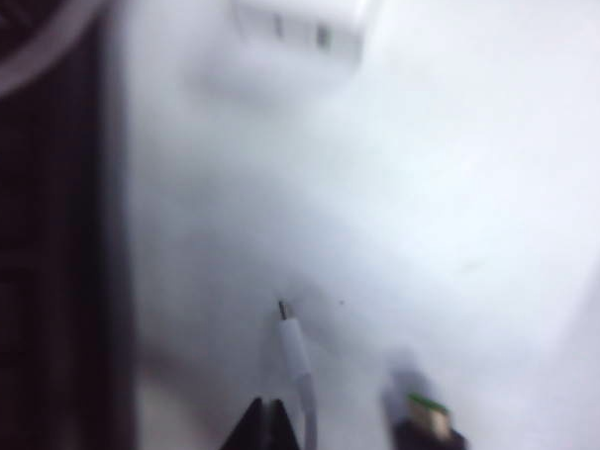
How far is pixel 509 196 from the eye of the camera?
0.482ft

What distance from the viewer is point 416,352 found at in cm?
14.4

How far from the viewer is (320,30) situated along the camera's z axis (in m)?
0.159

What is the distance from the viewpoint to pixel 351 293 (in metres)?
0.148

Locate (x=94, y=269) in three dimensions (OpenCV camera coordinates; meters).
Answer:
(-0.062, 0.013, 0.137)

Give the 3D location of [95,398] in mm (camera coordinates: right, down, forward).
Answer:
(-60, 51, 135)

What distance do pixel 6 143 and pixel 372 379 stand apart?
0.130m

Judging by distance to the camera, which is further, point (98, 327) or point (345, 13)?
point (345, 13)

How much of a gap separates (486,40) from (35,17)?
144 mm

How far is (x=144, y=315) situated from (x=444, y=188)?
0.358 ft

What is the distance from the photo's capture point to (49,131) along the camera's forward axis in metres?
0.132

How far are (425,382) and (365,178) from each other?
6.9 cm

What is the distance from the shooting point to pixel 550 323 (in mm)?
141

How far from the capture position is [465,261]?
14.6cm

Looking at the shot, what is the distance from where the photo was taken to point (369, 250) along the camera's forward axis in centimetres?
14.9

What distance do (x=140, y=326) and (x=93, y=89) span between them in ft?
0.255

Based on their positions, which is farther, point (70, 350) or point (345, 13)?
point (345, 13)

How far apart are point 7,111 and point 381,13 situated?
4.85 inches

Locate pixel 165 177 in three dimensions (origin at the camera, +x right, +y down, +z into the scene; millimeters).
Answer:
(-46, -16, 157)

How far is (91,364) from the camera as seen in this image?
0.442 feet

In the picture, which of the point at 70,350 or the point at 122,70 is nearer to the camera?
the point at 70,350
